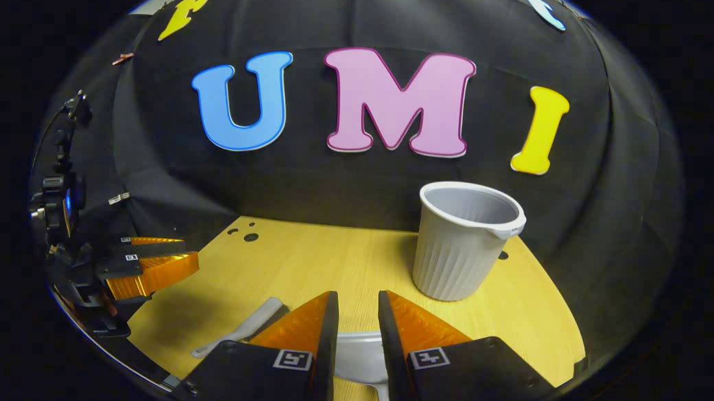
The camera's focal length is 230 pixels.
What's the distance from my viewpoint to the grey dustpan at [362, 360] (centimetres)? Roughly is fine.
Approximately 27 cm

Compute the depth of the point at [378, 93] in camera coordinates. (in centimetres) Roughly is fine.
Approximately 43 cm

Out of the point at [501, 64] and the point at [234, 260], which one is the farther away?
The point at [234, 260]

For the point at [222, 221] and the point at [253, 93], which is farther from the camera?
The point at [222, 221]

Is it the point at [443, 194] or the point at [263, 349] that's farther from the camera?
The point at [443, 194]

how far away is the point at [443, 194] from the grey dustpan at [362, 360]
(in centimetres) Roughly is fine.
Approximately 41 cm

